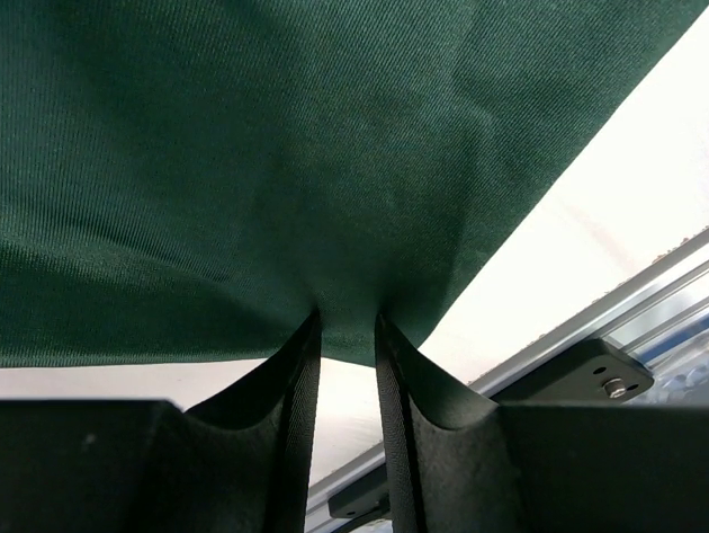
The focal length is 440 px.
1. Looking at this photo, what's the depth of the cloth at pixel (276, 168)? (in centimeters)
10.5 centimeters or so.
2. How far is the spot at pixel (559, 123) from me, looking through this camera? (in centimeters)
Depth: 10.6 centimeters.
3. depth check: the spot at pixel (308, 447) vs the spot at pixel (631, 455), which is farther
That's the spot at pixel (308, 447).
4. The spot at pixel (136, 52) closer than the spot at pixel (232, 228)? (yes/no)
Yes.
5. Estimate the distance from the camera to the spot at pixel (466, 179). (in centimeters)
11.4 centimeters from the camera.
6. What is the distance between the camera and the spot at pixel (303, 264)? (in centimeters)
Around 12.8 centimeters.
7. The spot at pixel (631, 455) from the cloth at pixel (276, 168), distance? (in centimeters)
About 9.1 centimeters.
